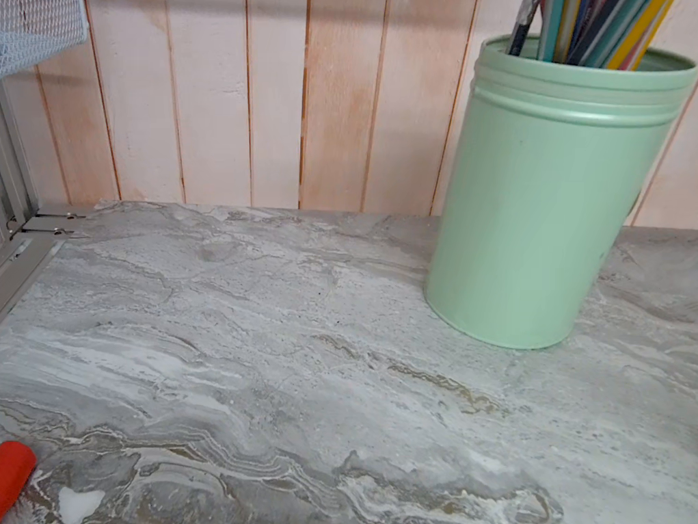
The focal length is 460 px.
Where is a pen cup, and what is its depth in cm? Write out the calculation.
Pixel: (563, 131)
Edge pixels: (523, 348), (587, 68)
Apparent span = √((587 - 523)² + (348 - 68)²) = 287 px
Actual span ≈ 15.3 cm
Depth = focal length × actual span / apparent span = 460 × 15.3 / 287 = 24.5 cm
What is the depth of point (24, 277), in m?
0.345
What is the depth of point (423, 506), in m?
0.216
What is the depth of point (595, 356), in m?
0.296
